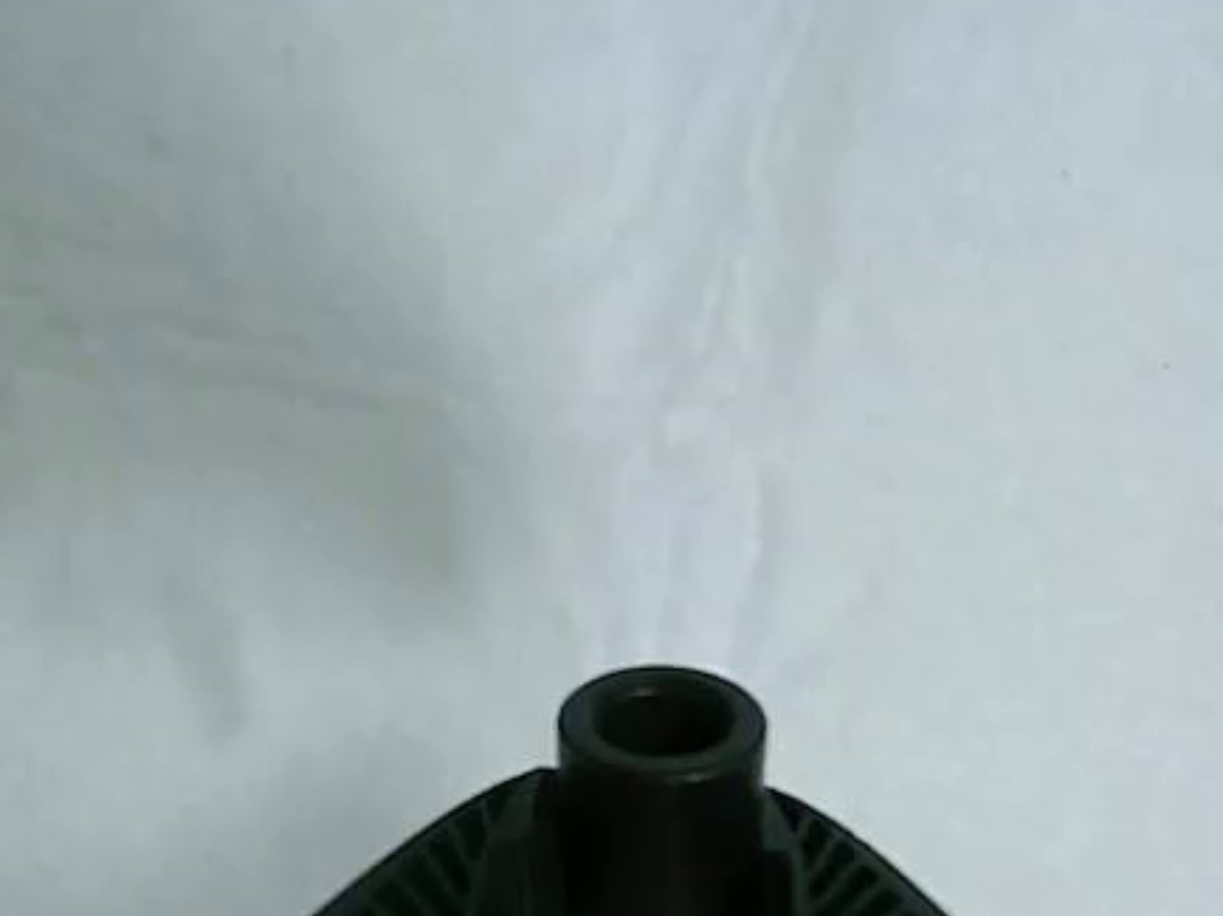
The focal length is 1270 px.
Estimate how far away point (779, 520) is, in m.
0.173
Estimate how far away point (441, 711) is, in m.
0.176
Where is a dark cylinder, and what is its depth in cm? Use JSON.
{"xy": [657, 782], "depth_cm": 11.8}
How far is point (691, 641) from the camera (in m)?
0.176
